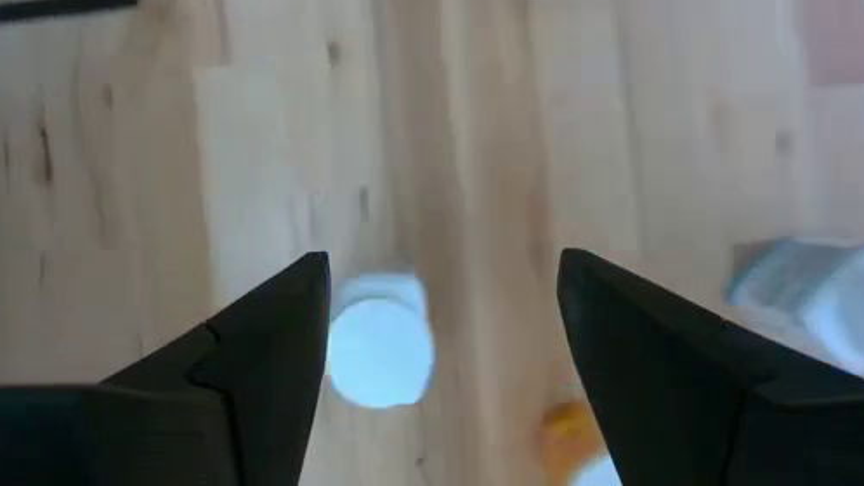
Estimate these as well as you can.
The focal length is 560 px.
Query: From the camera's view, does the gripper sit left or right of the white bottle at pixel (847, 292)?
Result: left
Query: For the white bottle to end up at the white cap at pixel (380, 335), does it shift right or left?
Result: left
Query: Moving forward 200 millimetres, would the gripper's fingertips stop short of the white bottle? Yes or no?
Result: No.
